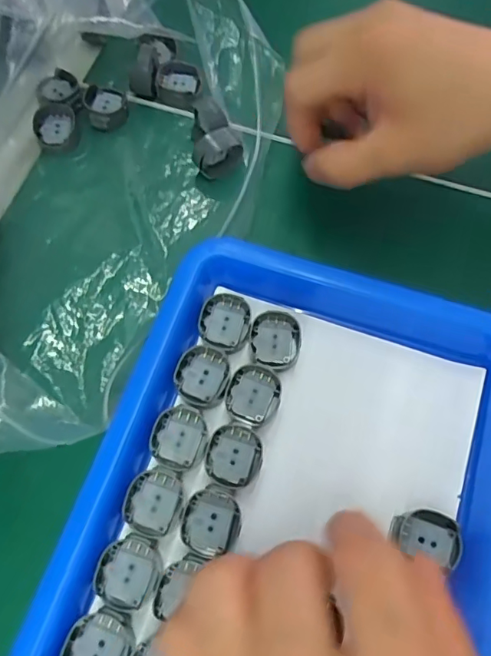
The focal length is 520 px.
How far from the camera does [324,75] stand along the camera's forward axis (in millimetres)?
244

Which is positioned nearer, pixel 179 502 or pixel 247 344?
pixel 179 502

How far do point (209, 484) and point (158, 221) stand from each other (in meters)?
0.15

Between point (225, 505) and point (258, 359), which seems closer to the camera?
point (225, 505)

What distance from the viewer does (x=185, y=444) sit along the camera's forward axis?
238 millimetres

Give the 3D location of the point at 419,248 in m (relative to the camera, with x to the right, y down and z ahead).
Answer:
(0.109, -0.050, 0.329)

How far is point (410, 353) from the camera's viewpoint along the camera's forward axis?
26.1 centimetres

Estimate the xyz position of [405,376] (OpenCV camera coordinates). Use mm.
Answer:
(78, 24, 257)

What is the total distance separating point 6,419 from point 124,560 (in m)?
0.08

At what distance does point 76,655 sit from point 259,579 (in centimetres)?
10.6

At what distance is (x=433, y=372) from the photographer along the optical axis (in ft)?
0.84

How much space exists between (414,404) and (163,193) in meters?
0.18

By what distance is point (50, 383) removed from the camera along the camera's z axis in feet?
0.84

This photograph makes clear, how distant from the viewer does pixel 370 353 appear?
26.1 cm

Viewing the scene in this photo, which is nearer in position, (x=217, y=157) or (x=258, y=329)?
(x=258, y=329)

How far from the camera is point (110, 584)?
0.22m

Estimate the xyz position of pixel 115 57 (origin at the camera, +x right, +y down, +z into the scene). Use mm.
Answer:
(-91, -188, 364)

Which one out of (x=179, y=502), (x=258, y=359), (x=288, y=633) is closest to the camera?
(x=288, y=633)

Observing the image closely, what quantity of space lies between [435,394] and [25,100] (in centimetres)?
30.1

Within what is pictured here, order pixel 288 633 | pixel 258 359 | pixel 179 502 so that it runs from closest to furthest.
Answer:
pixel 288 633 → pixel 179 502 → pixel 258 359

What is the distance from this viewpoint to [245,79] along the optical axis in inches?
12.25

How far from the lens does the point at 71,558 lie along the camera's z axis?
22.6 cm

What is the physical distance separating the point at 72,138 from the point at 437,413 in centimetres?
26.2
